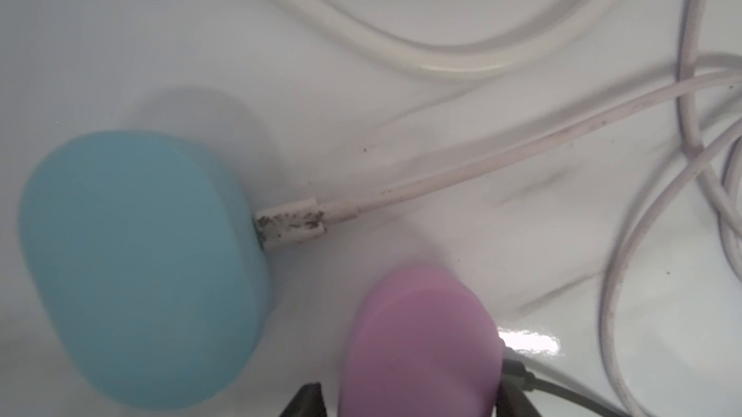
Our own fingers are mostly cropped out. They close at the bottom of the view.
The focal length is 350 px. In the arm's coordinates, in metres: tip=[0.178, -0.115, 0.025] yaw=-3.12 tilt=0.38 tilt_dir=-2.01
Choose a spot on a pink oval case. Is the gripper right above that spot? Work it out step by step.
Pink oval case: at (419, 389)
Going straight down, the gripper lands at: (411, 405)
Offset right in the image ≈ 0.000 m
Offset up in the image ≈ 0.010 m
Image right, in the arm's axes = (cos(yaw), sin(yaw)) = (cos(-3.12), sin(-3.12)) = (-1.000, -0.022)
Image up, in the arm's axes = (-sin(yaw), cos(yaw)) = (0.022, -1.000)
Move = offset right · image right + offset up · image up = 0.000 · (-1.000, -0.022) + 0.010 · (0.022, -1.000) = (0.000, -0.010) m
New position = tip + move = (0.178, -0.115) + (0.000, -0.010) = (0.178, -0.125) m
Length of the move = √(0.000² + (-0.010)²) = 0.010 m
Lined up (within 0.02 m)? 0.010 < 0.02, so yes
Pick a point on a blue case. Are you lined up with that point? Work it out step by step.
Blue case: at (141, 271)
Going straight down, the gripper lands at: (411, 405)
Offset right in the image ≈ -0.058 m
Offset up in the image ≈ 0.041 m
Image right, in the arm's axes = (cos(yaw), sin(yaw)) = (cos(-3.12), sin(-3.12)) = (-1.000, -0.022)
Image up, in the arm's axes = (-sin(yaw), cos(yaw)) = (0.022, -1.000)
Move = offset right · image right + offset up · image up = -0.058 · (-1.000, -0.022) + 0.041 · (0.022, -1.000) = (0.059, -0.040) m
New position = tip + move = (0.178, -0.115) + (0.059, -0.040) = (0.237, -0.155) m
Length of the move = √(0.059² + (-0.040)²) = 0.071 m
Lined up (within 0.02 m)? 0.071 ≥ 0.02, so no
